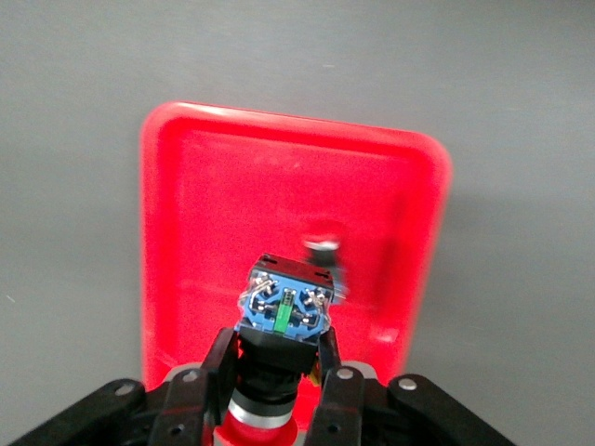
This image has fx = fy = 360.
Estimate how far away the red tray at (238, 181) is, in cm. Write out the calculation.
True size ~ 27.2 cm
Opposite edges: (142, 245), (434, 243)
Size in the image = sqrt((434 - 142)**2 + (245 - 243)**2) = 292 px
Distance from the camera = focal length * true size / size in the image = 360 * 27.2 / 292 = 33.5 cm
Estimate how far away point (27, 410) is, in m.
0.439
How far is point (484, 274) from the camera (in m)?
0.363
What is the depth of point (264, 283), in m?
0.155
